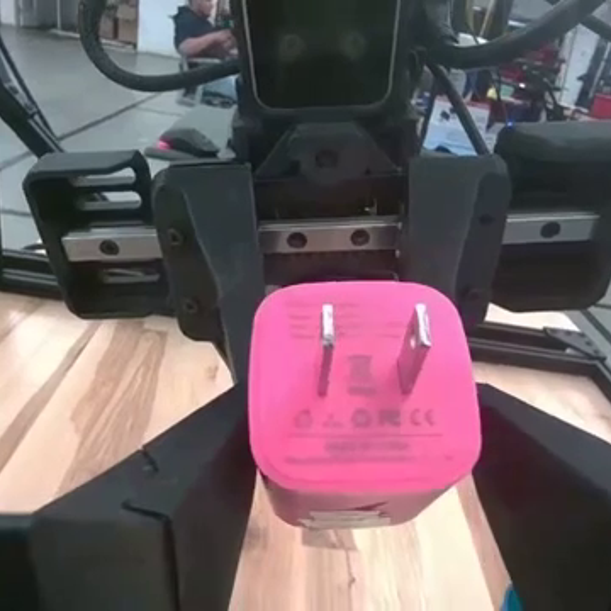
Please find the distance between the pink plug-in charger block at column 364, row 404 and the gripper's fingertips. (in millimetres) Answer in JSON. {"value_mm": 25}
